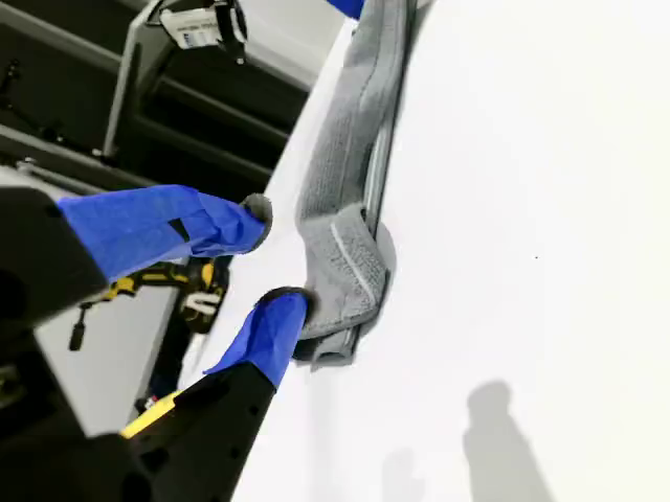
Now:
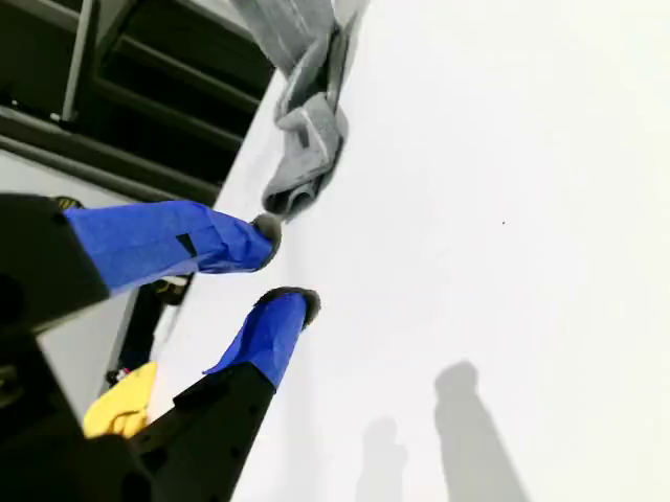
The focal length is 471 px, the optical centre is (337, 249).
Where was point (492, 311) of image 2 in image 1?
[526, 326]
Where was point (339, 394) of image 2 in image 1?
[365, 419]
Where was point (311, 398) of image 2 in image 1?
[336, 424]
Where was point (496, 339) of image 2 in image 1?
[531, 355]
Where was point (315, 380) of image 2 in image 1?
[340, 404]
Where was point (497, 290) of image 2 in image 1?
[531, 304]
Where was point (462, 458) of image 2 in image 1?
[495, 485]
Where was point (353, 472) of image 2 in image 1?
[378, 501]
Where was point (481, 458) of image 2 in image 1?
[516, 484]
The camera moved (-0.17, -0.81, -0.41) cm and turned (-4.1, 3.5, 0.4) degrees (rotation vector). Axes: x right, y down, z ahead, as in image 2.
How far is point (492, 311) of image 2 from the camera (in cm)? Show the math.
Match in image 1: (526, 326)
Lens distortion: small
Corrected for the turn = (526, 326) rotated by (4.1, -3.5, -0.4) degrees = (492, 289)
Disparity in y = 289 - 311 = -22 px
Pixels from centre = 289 - 249 = 40 px
Depth = (focal length · move down - pixels from centre · move ahead) / disparity = (471 · (-0.81) - 40 · (-0.41)) / (-22) = (-381.51 - (-16.4)) / (-22) = -365.11 / (-22) = 16.6 cm
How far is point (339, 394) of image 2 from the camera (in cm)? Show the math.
Match in image 1: (365, 419)
Lens distortion: small
Corrected for the turn = (365, 419) rotated by (4.1, -3.5, -0.4) degrees = (337, 381)
Disparity in y = 381 - 394 = -13 px
Pixels from centre = 381 - 249 = 132 px
Depth = (focal length · move down - pixels from centre · move ahead) / disparity = (471 · (-0.81) - 132 · (-0.41)) / (-13) = (-381.51 - (-54.12)) / (-13) = -327.39 / (-13) = 25.2 cm
